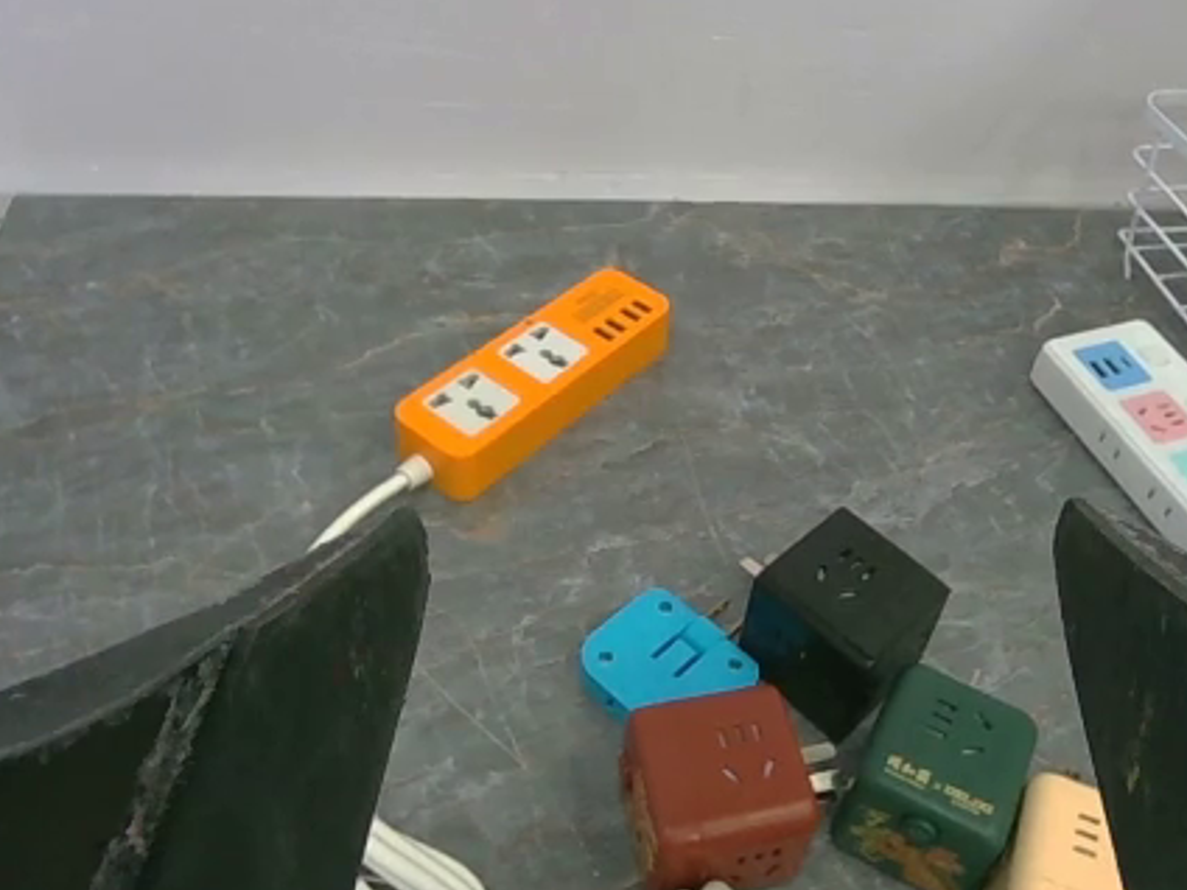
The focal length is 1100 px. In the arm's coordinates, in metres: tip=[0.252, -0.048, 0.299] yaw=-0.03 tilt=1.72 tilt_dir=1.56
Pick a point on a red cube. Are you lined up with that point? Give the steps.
Red cube: pixel (718, 785)
Where the gripper would land if lowered straight down: below the picture
Offset right in the picture ≈ 0.023 m
Offset up in the picture ≈ 0.091 m
Picture right, in the arm's axes = (cos(yaw), sin(yaw)) = (cos(-0.03), sin(-0.03)) = (1.000, -0.030)
Picture up, in the arm's axes = (-sin(yaw), cos(yaw)) = (0.030, 1.000)
Move = offset right × picture right + offset up × picture up = 0.023 × (1.000, -0.030) + 0.091 × (0.030, 1.000) = (0.026, 0.090) m
Target = tip + move = (0.252, -0.048) + (0.026, 0.090) = (0.278, 0.042) m
Length of the move = √(0.026² + 0.090²) = 0.094 m
Lined up (within 0.02 m)? 0.094 ≥ 0.02, so no
